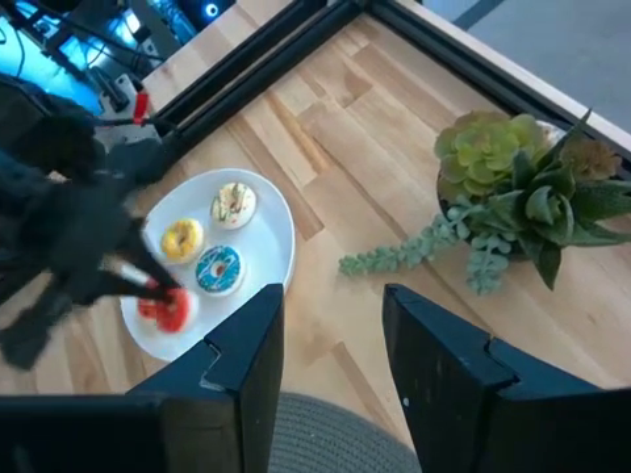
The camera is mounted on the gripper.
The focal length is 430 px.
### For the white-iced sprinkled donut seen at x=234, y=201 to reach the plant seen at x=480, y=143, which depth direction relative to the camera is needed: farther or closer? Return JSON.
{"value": "closer"}

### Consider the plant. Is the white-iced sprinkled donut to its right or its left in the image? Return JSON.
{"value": "left"}

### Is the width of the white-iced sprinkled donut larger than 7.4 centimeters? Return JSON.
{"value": false}

